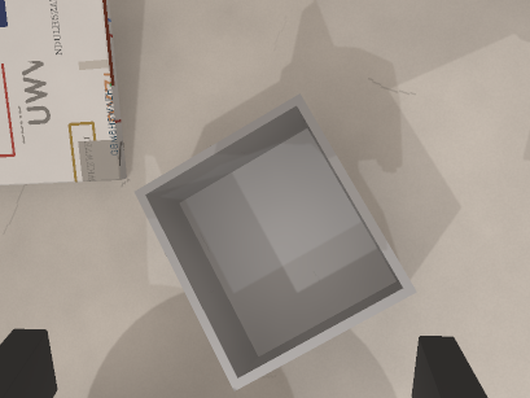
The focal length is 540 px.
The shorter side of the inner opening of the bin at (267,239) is 5.8cm.
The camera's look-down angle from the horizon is 78 degrees.
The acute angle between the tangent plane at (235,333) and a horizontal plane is 90 degrees.
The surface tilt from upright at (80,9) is 75 degrees.
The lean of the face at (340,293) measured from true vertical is 90 degrees.
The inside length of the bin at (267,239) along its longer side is 6.6cm.
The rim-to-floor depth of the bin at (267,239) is 3.4cm.
